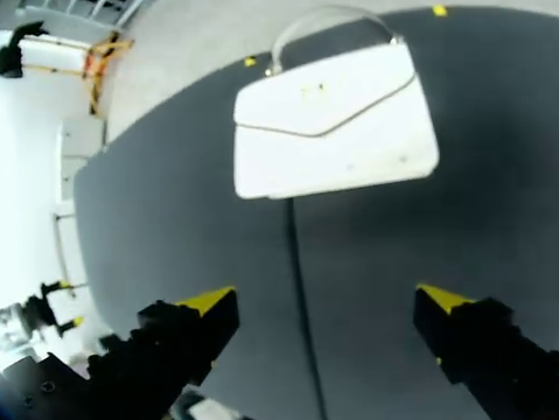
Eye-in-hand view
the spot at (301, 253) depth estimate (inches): 11.9
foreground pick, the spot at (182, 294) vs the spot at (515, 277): spot at (515, 277)
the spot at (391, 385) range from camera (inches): 10.0
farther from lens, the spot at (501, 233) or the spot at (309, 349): spot at (309, 349)
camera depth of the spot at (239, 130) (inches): 10.1
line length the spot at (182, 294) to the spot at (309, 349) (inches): 10.6
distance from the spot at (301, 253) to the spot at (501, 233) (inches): 9.3
